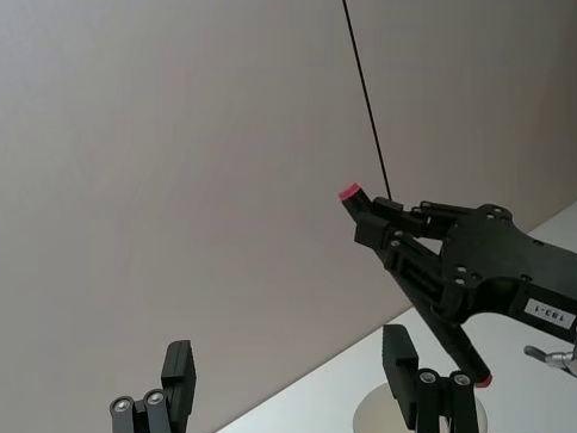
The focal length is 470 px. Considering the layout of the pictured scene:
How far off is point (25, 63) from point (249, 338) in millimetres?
346

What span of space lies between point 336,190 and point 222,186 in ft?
0.466

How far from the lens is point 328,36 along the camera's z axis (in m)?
0.504

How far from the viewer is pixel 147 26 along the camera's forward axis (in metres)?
0.410

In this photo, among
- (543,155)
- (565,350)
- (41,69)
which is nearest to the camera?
(41,69)

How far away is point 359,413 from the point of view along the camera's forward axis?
345 millimetres

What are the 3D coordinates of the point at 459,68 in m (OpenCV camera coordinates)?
(0.220, -0.191, 0.604)

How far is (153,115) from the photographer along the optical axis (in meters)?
0.426

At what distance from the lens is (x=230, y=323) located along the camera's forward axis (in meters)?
0.507

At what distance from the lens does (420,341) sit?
0.568 metres

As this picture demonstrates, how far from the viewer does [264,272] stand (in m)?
0.516

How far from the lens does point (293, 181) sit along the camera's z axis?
51.5cm

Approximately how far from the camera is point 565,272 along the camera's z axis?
0.773ft

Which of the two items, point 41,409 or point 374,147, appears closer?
point 41,409

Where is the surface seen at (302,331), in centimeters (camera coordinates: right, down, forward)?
(1.5, 13.3, 55.4)

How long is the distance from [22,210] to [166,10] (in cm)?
21.8

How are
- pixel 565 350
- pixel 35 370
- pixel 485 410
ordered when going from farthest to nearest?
pixel 565 350 → pixel 485 410 → pixel 35 370

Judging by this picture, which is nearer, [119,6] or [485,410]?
[119,6]

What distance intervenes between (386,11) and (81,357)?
488 millimetres

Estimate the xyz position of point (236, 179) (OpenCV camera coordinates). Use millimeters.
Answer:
(-54, -38, 481)

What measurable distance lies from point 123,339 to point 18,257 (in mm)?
124

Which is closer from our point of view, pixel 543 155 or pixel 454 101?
pixel 454 101

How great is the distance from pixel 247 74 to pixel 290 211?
15.4 centimetres
